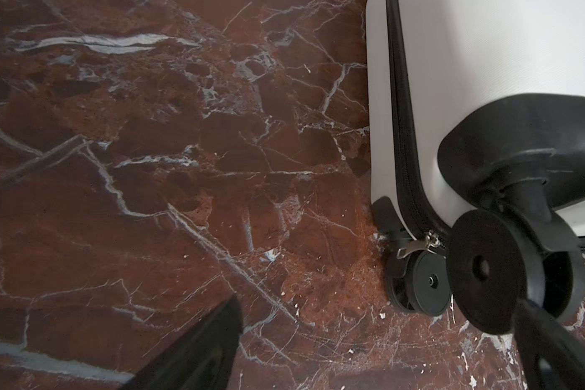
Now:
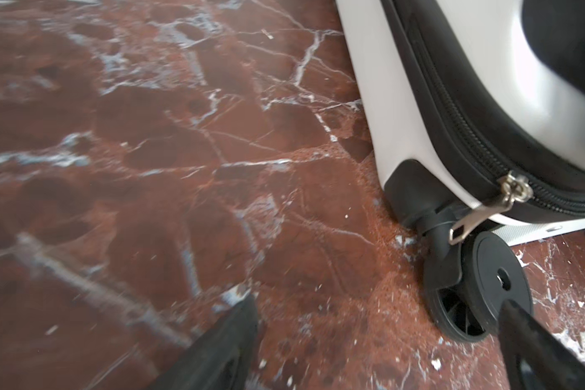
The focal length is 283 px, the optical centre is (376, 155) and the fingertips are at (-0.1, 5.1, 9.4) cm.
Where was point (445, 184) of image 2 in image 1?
[401, 223]
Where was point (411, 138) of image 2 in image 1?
[389, 184]
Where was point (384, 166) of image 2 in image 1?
[374, 189]
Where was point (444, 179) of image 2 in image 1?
[400, 217]
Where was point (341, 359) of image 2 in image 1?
[326, 300]
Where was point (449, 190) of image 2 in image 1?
[403, 226]
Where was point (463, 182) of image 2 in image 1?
[409, 226]
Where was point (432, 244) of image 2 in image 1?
[395, 248]
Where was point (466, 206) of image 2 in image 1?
[411, 237]
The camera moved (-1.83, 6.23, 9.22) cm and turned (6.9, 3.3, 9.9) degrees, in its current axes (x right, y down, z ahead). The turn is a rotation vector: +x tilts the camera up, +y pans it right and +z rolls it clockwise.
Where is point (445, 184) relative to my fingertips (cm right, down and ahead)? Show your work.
In image 1: (401, 223)
Lens distortion: small, but non-square pixels can throw off triangulation
Depth ≈ 14.7 cm
Right of the camera = (x - centre x) · depth / focal length = (445 - 376) · 14.7 / 283 = 3.6 cm
Down from the camera = (y - centre y) · depth / focal length = (184 - 155) · 14.7 / 283 = 1.5 cm
Offset = (right, down, depth) - fingertips = (3.6, 1.5, 14.7) - (-0.1, 5.1, 9.4) = (3.7, -3.6, 5.3) cm
Between the fingers? no
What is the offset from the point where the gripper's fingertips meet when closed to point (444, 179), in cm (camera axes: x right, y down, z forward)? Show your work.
In image 1: (400, 217)
Lens distortion: small, but non-square pixels can throw off triangulation
Depth ≈ 14.2 cm
Right of the camera = (x - centre x) · depth / focal length = (444 - 376) · 14.2 / 283 = 3.4 cm
Down from the camera = (y - centre y) · depth / focal length = (179 - 155) · 14.2 / 283 = 1.2 cm
Offset = (right, down, depth) - fingertips = (3.4, 1.2, 14.2) - (-0.1, 5.1, 9.4) = (3.5, -3.9, 4.8) cm
Between the fingers? no
